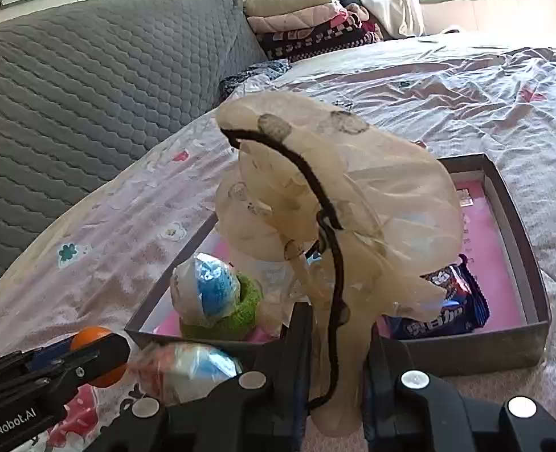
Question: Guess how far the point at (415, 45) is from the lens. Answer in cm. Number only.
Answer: 121.4

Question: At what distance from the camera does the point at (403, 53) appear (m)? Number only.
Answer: 1.101

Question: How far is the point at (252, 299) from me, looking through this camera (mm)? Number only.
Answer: 263

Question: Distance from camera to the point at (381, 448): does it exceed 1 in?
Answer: Yes

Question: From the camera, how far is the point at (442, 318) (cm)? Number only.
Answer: 17.5

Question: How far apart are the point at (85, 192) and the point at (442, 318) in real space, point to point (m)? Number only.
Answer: 0.871

